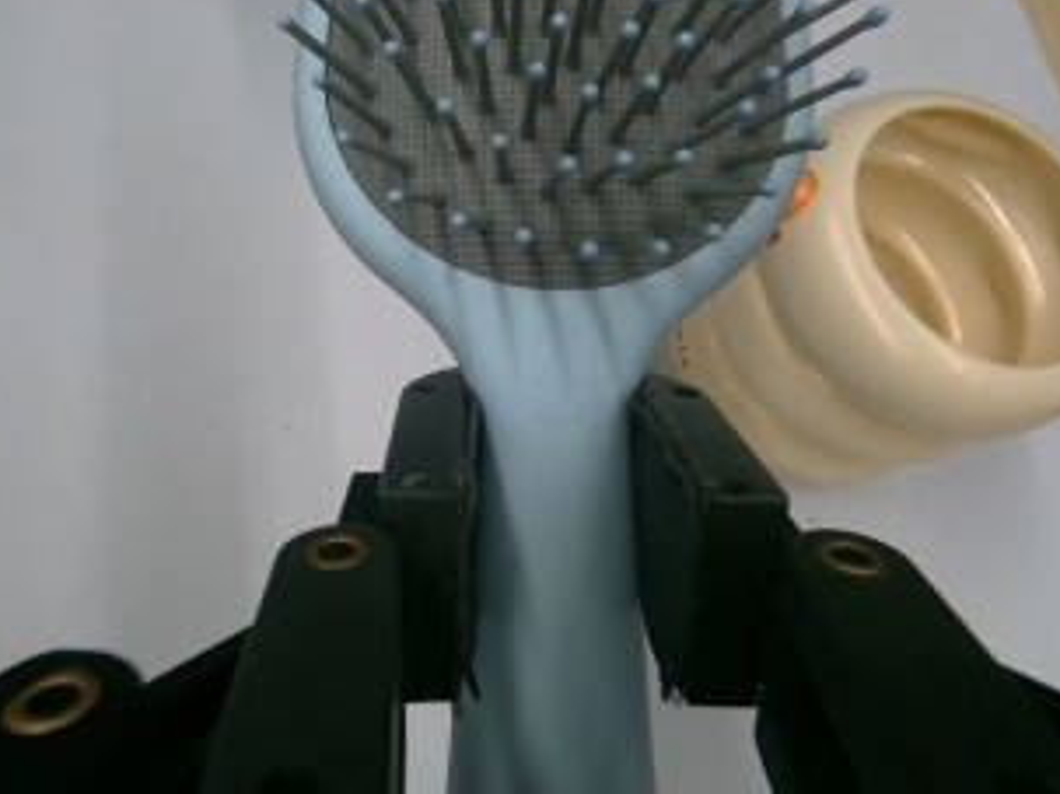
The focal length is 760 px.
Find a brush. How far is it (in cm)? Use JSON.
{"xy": [557, 138], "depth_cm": 8.4}
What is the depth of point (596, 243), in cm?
8.5
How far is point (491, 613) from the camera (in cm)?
8.2
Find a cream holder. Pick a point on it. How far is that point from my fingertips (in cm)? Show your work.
Where the fingertips would meet: pixel (531, 418), depth ~ 11.2 cm
Cream holder: pixel (911, 330), depth ~ 18.6 cm
Forward = object depth - fingertip depth = 18.6 - 11.2 = 7.4 cm
Right of the fingertips ~ 9.9 cm
Down from the fingertips ~ -1.7 cm
Straight-line distance = sqrt(forward**2 + right**2 + down**2) = sqrt(7.4**2 + 9.9**2 + (-1.7)**2) = 12.5 cm
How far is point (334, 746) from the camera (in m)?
0.047
